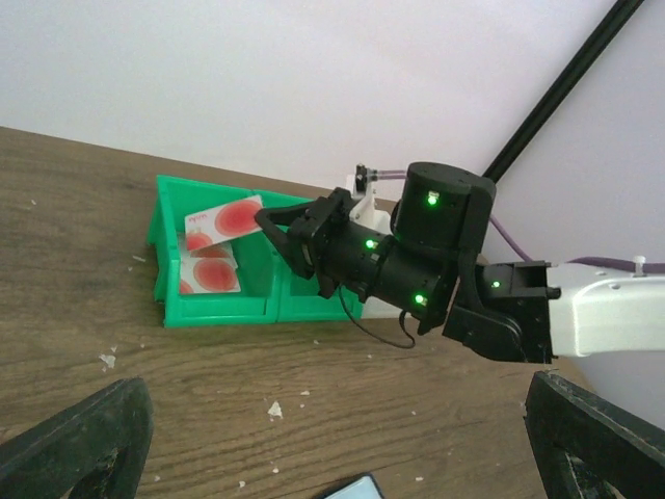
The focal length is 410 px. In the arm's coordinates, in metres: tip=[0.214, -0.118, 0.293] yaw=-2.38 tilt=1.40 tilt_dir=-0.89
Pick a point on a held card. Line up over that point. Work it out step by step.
Held card: pixel (227, 215)
Going straight down, the gripper lands: below the picture
Gap right in the picture ≈ -0.048 m
Gap up in the picture ≈ 0.321 m
Picture right, in the arm's axes = (cos(yaw), sin(yaw)) = (cos(-2.38), sin(-2.38)) = (-0.724, -0.690)
Picture up, in the arm's axes = (-sin(yaw), cos(yaw)) = (0.690, -0.724)
Move = gap right × picture right + gap up × picture up = -0.048 × (-0.724, -0.690) + 0.321 × (0.690, -0.724) = (0.256, -0.199) m
New position = tip + move = (0.214, -0.118) + (0.256, -0.199) = (0.470, -0.317) m
Length of the move = √(0.256² + (-0.199)²) = 0.324 m
Already lined up (within 0.02 m)? 0.324 ≥ 0.02, so no
